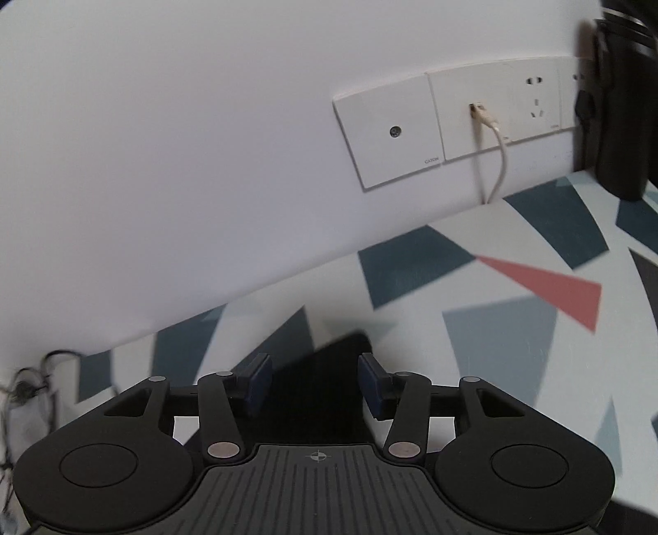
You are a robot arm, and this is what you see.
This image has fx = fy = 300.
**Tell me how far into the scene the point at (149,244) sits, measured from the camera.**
Roughly 26.9 centimeters

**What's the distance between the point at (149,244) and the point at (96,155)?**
Roughly 10.5 centimeters

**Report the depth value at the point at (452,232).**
Roughly 29.5 centimeters

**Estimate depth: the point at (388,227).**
Roughly 30.1 centimeters

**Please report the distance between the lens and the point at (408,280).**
Roughly 28.0 centimeters

